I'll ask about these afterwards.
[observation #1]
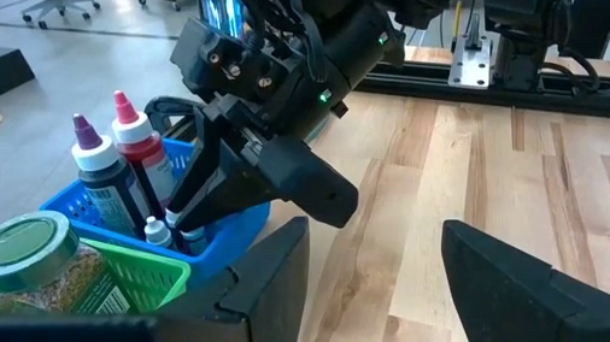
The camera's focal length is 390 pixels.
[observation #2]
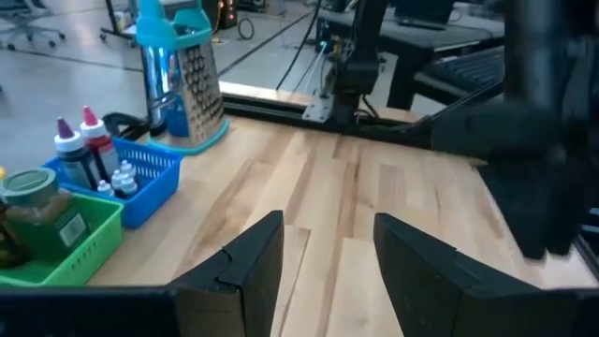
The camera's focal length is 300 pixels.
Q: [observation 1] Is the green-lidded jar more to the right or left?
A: left
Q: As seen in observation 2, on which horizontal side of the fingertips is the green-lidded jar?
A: left
